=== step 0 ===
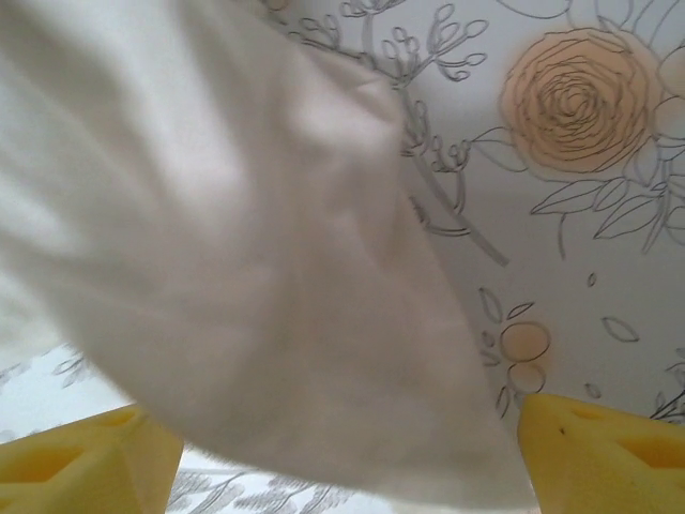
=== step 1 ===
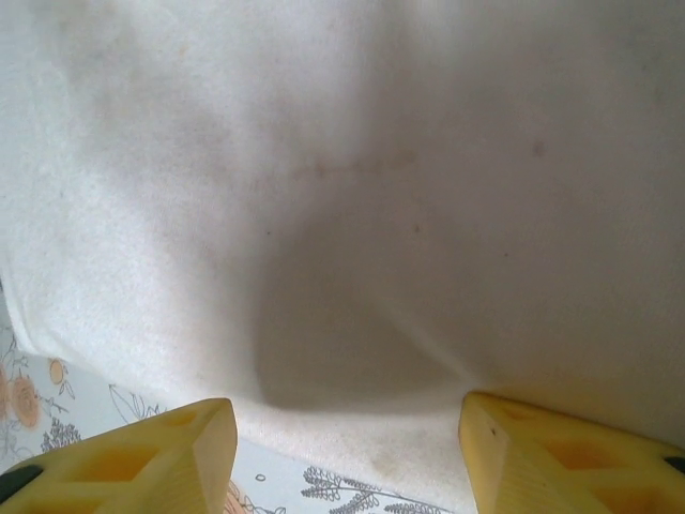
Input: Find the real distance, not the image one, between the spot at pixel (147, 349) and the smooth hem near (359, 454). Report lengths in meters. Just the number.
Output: 0.092
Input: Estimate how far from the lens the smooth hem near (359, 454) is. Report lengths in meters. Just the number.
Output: 0.116
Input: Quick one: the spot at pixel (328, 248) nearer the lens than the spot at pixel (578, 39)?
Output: Nope
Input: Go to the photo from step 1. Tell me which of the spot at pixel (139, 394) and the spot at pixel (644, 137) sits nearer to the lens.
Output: spot at pixel (644, 137)
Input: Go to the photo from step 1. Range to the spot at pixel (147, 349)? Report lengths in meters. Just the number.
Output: 0.158
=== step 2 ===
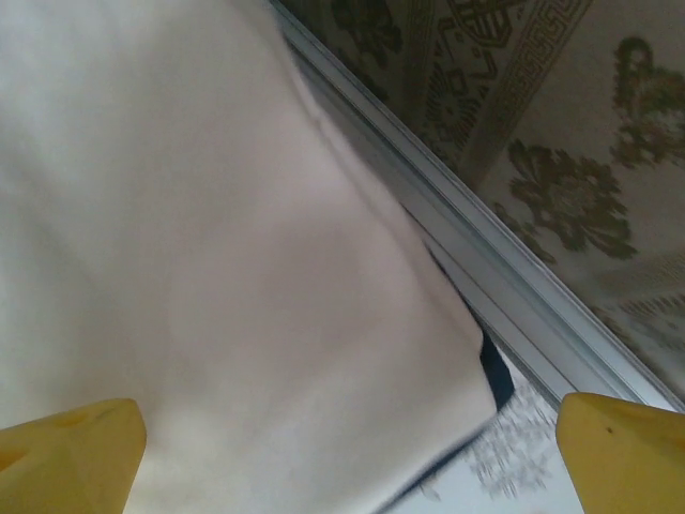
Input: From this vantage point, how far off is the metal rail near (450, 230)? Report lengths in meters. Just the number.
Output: 0.247
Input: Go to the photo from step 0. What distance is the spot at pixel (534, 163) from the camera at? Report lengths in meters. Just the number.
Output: 0.111
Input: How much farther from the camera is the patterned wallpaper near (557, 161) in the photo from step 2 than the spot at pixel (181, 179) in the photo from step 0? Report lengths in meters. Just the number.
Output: 0.051
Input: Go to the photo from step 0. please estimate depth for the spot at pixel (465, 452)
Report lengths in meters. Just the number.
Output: 0.109
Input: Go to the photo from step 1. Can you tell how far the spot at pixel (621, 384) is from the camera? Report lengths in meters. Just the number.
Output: 0.080
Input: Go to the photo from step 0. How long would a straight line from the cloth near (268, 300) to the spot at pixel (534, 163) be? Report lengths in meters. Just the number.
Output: 0.080
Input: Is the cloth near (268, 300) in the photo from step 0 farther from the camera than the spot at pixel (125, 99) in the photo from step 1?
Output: Nope
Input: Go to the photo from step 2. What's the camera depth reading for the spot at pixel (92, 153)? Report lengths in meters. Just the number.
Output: 0.112
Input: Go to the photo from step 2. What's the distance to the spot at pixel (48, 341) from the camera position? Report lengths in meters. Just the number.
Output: 0.100
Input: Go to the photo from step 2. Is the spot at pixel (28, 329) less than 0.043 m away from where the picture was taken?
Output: Nope
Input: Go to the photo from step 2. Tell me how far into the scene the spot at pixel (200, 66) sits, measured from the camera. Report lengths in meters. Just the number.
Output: 0.113
